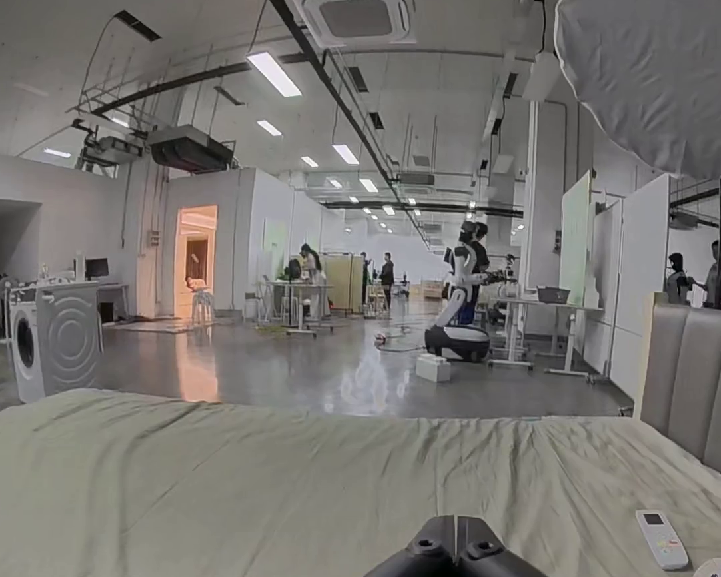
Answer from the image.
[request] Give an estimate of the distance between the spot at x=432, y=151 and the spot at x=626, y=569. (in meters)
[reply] 8.271 m
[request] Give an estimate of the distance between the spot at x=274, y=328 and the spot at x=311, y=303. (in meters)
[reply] 0.983 m
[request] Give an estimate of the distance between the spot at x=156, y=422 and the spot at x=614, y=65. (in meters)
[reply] 1.612 m
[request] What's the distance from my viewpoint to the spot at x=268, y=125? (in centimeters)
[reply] 756.8 cm
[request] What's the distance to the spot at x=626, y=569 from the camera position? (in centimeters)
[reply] 30.5 cm
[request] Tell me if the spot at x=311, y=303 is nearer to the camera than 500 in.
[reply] Yes
